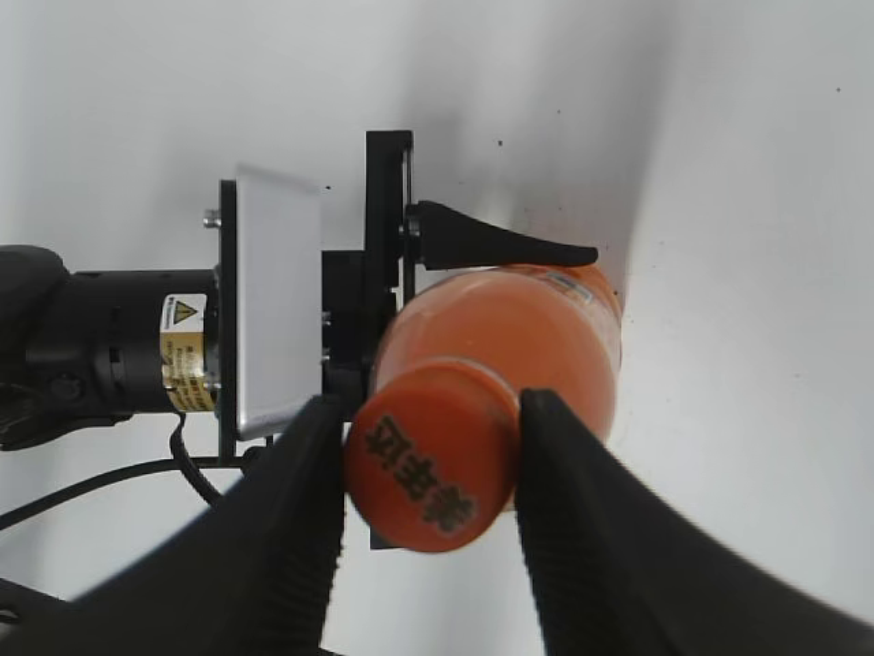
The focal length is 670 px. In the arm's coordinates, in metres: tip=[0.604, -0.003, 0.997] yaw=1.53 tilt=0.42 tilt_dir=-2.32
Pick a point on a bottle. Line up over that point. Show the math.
Bottle: pixel (546, 321)
Going straight down, the gripper lands at: (433, 445)
Offset right in the image ≈ 0.013 m
Offset up in the image ≈ 0.016 m
Image right, in the arm's axes = (cos(yaw), sin(yaw)) = (cos(1.53), sin(1.53)) = (0.041, 0.999)
Image up, in the arm's axes = (-sin(yaw), cos(yaw)) = (-0.999, 0.041)
Move = offset right × image right + offset up × image up = 0.013 × (0.041, 0.999) + 0.016 × (-0.999, 0.041) = (-0.015, 0.014) m
New position = tip + move = (0.604, -0.003) + (-0.015, 0.014) = (0.589, 0.011) m
Distance to move = √((-0.015)² + 0.014²) = 0.021 m
Lined up before the move (within 0.02 m)? 0.021 ≥ 0.02, so no
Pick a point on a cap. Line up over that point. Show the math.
Cap: pixel (430, 472)
Going straight down, the gripper lands at: (433, 445)
Offset right in the image ≈ 0.003 m
Offset up in the image ≈ 0.000 m
Image right, in the arm's axes = (cos(yaw), sin(yaw)) = (cos(1.53), sin(1.53)) = (0.041, 0.999)
Image up, in the arm's axes = (-sin(yaw), cos(yaw)) = (-0.999, 0.041)
Move = offset right × image right + offset up × image up = 0.003 × (0.041, 0.999) + 0.000 × (-0.999, 0.041) = (0.000, 0.003) m
New position = tip + move = (0.604, -0.003) + (0.000, 0.003) = (0.604, 0.000) m
Distance to move = √(0.000² + 0.003²) = 0.003 m
Lined up before the move (within 0.02 m)? 0.003 < 0.02, so yes
